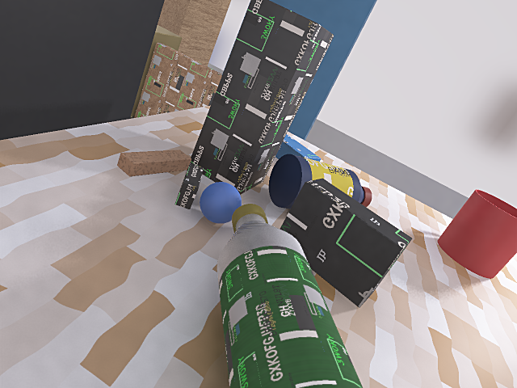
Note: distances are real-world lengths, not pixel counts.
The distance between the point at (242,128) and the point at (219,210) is 11.2 cm.
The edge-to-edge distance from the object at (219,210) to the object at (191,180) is 0.5 cm.
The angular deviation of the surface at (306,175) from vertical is 46°.
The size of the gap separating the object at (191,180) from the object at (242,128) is 3.6 cm.
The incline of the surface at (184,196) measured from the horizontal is 90°.
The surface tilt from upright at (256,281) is 45°.
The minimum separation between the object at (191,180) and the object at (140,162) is 2.1 cm.
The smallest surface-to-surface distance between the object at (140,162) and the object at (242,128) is 1.0 cm.
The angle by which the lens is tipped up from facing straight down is 67°.
